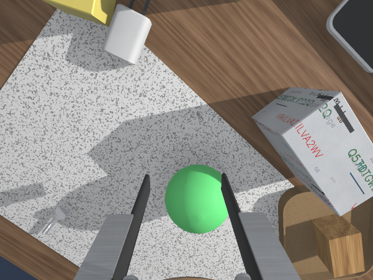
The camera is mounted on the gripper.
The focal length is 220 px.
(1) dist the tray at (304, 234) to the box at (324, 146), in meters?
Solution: 0.160 m
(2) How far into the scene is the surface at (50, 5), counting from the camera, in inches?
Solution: 8.2 in
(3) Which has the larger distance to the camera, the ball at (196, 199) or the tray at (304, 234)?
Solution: The tray
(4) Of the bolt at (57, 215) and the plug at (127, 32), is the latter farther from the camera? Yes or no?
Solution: No
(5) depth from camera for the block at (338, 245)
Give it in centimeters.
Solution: 23.5 cm
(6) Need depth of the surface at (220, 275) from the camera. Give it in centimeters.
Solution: 29.3 cm
